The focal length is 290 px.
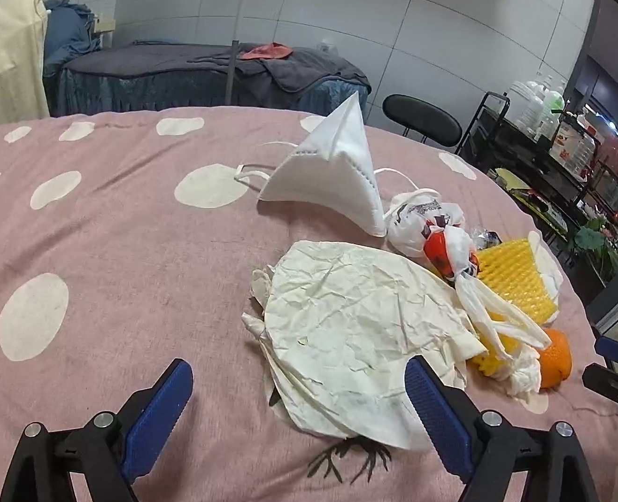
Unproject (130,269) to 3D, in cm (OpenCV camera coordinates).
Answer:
(-11.7, 1.0, 16.4)

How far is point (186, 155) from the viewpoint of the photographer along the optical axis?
27.9cm

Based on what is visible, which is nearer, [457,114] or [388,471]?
[388,471]

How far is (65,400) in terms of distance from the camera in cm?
9.4

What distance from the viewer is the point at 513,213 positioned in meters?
0.33

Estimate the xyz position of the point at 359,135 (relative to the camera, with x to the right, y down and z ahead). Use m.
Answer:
(0.035, -0.081, 0.189)

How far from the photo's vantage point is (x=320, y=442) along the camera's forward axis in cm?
10.1

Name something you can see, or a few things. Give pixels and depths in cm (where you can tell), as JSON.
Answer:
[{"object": "crumpled cream paper", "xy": [347, 323], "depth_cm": 14.3}, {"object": "yellow foam net", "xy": [511, 272]}, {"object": "white face mask", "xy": [337, 173], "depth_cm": 18.5}, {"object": "orange peel", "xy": [556, 356]}]

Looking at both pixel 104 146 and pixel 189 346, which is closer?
pixel 189 346

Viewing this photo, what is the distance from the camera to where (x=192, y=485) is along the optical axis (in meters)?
0.08

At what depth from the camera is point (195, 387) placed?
0.394 ft

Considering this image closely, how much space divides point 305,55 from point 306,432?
35.55 inches

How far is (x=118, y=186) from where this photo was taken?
225mm

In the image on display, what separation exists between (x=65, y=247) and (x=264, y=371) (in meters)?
0.18

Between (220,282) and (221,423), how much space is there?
0.286 feet

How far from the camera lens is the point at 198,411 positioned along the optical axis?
0.11 m

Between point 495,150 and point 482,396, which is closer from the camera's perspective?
point 482,396

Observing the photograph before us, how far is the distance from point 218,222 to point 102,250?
0.303 feet
